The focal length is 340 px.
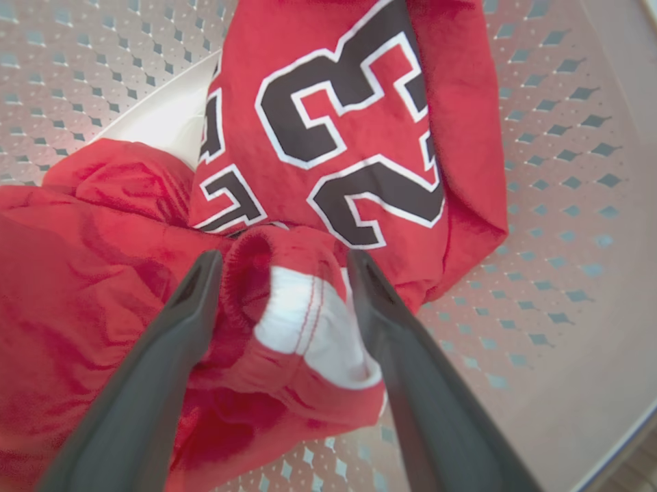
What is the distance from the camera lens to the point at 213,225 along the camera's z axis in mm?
146

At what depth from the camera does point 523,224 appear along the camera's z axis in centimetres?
17.5

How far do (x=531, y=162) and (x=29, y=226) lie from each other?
22.7 centimetres

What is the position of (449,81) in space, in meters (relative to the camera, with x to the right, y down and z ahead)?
(0.047, -0.064, 0.131)

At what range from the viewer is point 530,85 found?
5.78 inches

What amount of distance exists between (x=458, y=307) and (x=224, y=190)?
0.424 feet

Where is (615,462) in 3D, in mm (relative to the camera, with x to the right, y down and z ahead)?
(83, 63, 100)

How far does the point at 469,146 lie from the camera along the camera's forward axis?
14.9cm

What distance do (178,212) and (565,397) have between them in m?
0.174

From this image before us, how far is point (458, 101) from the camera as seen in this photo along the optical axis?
0.136m

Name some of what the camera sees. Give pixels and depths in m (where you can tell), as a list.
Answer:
- shorts (29, 307)
- basket (577, 240): 0.152 m
- jersey (350, 123): 0.127 m

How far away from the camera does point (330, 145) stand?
0.129 meters

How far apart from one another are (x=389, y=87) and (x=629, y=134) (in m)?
0.090

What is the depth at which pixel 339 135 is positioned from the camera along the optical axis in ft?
0.420

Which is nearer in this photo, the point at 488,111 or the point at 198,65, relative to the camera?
the point at 488,111

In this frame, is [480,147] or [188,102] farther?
[188,102]

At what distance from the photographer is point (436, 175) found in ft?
0.473

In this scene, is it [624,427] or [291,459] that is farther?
[291,459]
